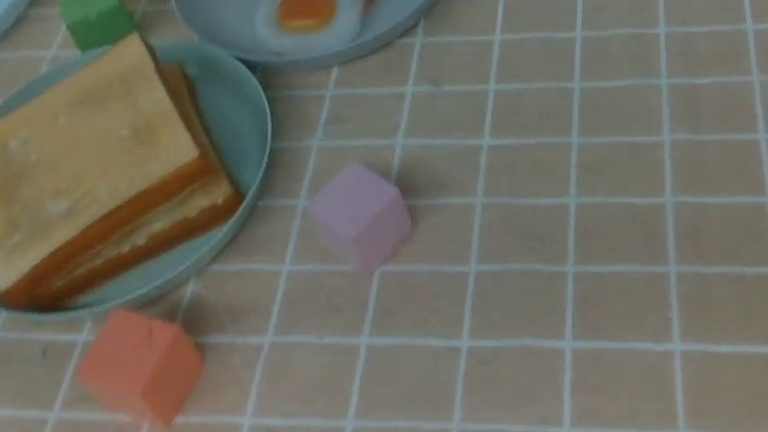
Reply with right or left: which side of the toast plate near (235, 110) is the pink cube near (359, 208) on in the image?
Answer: Right
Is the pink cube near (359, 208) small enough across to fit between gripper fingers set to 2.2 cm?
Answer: No
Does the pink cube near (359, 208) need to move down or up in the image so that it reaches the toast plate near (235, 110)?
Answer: Up
